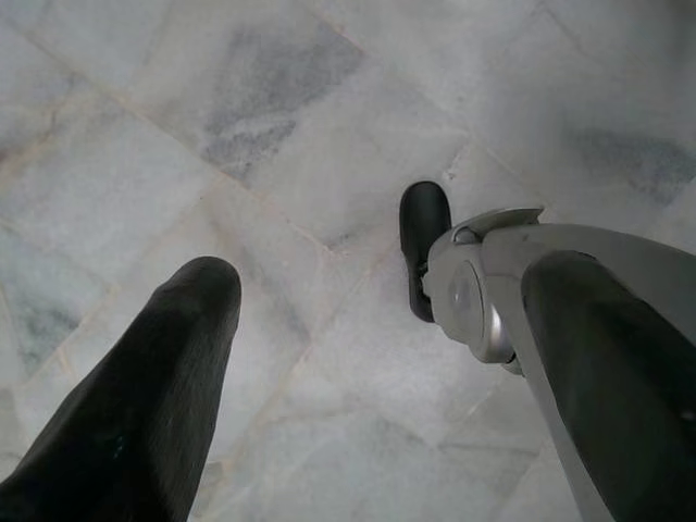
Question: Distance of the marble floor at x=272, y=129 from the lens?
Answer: 0.581 m.

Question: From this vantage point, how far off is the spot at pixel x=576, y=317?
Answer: 0.080 m.

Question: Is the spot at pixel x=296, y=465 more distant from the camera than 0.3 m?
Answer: Yes.

